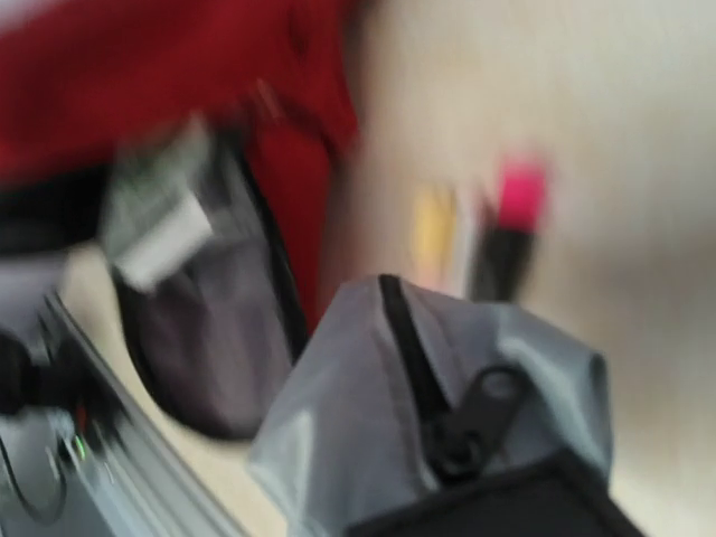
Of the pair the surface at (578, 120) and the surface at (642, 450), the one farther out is the surface at (578, 120).
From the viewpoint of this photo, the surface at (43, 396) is 0.569 metres away.
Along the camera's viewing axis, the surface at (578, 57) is 0.300 metres out.
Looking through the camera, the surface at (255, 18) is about 0.310 metres away.
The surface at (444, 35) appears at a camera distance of 0.368 metres.
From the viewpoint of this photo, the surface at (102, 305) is 0.622 metres away.
